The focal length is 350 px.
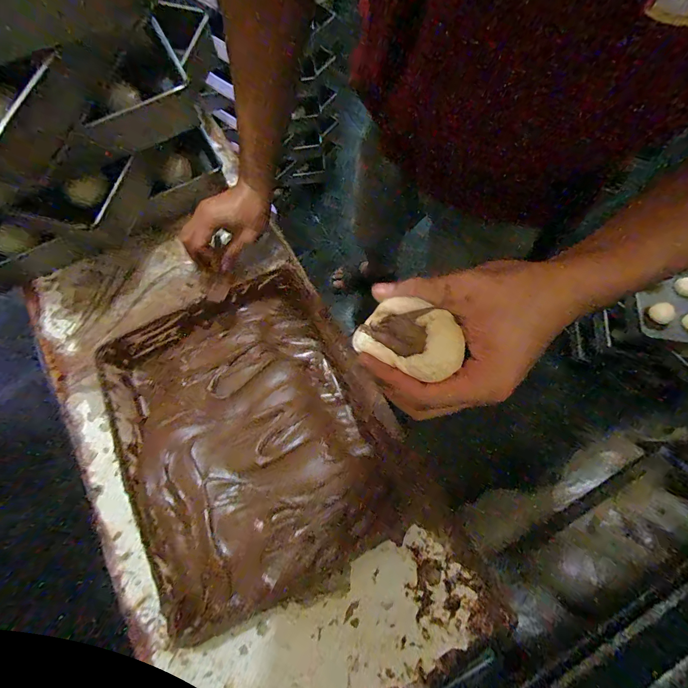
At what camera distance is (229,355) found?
0.48 metres

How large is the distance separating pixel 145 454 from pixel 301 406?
194mm

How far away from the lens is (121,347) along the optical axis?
457mm

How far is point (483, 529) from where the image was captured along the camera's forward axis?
0.43 metres

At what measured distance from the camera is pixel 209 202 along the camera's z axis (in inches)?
18.12

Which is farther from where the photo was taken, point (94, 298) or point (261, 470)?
point (94, 298)

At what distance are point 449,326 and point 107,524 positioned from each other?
1.588 ft

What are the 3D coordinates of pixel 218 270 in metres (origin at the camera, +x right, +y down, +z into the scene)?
(-0.180, -0.106, 0.509)

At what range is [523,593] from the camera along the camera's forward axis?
1.295 feet

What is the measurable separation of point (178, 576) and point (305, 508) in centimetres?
14.8

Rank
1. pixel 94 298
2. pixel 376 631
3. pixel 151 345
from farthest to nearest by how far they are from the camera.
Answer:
pixel 94 298 > pixel 151 345 > pixel 376 631

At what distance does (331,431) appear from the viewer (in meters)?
0.46

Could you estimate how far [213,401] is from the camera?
46.1cm

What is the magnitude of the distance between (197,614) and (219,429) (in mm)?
190

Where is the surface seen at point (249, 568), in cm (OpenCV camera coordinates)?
(-10.3, 24.4, 38.5)

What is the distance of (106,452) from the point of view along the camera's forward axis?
0.48m

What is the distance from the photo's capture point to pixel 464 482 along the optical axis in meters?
0.46

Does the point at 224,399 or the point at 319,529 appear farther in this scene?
the point at 224,399

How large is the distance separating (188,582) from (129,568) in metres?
0.11

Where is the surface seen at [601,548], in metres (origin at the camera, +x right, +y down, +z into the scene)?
(0.270, 0.214, 0.371)

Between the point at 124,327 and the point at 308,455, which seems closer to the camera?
the point at 308,455

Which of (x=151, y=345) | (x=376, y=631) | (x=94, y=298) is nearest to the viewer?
(x=376, y=631)

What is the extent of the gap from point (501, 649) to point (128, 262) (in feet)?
2.34
